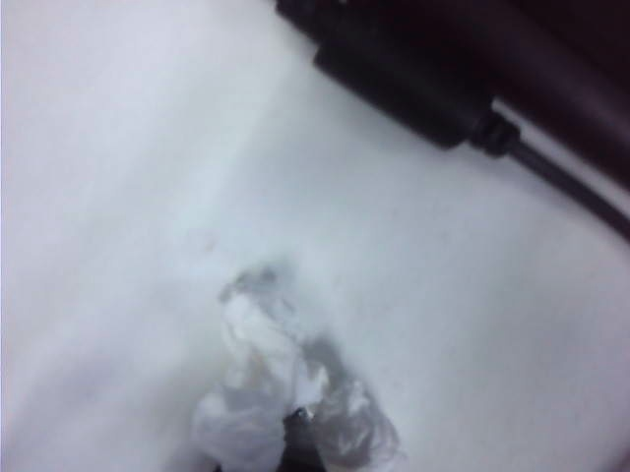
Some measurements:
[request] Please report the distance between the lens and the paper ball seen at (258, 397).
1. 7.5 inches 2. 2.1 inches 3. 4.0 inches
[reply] 3
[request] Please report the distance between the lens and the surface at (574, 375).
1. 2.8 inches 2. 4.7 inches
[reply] 2
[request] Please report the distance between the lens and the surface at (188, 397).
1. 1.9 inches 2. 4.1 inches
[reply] 2
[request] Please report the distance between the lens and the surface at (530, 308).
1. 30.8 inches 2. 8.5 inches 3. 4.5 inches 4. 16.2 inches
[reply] 3
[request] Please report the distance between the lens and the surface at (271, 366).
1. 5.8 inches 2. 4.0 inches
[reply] 2
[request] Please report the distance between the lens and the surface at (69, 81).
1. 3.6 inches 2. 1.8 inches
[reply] 1
